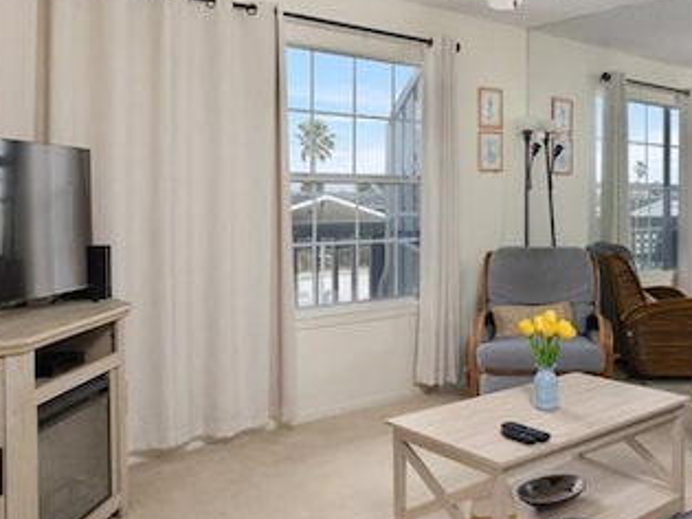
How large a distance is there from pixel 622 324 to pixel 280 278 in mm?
2231

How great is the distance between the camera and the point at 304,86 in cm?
406

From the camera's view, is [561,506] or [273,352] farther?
[273,352]

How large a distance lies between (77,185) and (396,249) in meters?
2.04

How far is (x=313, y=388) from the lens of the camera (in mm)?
4177

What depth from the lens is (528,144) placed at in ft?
15.9

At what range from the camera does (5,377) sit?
2.37m

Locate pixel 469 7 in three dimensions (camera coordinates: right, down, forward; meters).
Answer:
(0.82, -1.67, 4.42)

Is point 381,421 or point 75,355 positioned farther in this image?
point 381,421

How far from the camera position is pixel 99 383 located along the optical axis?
2930 millimetres

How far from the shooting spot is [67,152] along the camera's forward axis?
3.04 meters

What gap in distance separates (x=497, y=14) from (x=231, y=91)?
2.02 m

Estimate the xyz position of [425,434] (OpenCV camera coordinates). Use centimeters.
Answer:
(28, 60, 242)

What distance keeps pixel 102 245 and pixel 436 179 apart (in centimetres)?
199

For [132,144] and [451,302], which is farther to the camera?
[451,302]

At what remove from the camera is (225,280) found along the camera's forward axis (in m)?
3.71

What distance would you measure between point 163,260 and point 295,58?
4.53ft

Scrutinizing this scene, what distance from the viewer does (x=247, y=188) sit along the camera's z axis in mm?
3770

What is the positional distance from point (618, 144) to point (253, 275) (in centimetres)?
259

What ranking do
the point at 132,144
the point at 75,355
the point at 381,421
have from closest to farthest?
1. the point at 75,355
2. the point at 132,144
3. the point at 381,421

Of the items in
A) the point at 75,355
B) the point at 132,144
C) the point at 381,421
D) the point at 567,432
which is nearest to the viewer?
the point at 567,432

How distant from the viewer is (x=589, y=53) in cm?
456

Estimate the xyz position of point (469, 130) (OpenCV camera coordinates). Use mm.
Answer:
(855, -888, 4658)
